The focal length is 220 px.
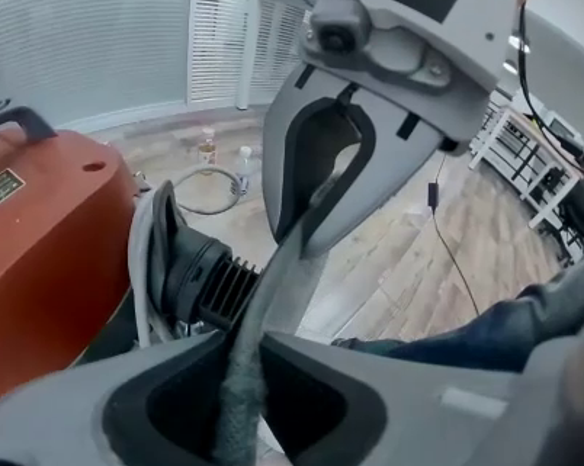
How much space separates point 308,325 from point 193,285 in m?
0.489

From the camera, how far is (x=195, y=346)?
0.278ft

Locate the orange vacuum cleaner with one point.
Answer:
[7,266]

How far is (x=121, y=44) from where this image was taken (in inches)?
22.72

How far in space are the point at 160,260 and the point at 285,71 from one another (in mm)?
1706

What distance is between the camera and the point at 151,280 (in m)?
0.103

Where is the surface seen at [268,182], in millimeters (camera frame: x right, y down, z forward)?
(-15, -33, 139)

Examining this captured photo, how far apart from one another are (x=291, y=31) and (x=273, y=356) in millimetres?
1682

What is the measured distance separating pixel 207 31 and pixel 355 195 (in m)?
1.302

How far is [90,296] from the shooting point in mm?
75

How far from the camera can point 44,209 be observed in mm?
56

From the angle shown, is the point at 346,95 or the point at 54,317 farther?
the point at 346,95

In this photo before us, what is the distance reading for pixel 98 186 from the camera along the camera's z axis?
75 millimetres

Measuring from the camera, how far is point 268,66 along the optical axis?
4.004 feet

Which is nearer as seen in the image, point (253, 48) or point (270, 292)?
point (270, 292)

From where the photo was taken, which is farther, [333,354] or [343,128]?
[343,128]

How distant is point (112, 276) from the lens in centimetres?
8.8

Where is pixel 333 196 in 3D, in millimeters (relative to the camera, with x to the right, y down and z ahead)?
(23, -20, 124)

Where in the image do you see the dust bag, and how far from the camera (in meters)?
[282, 279], 0.117 meters
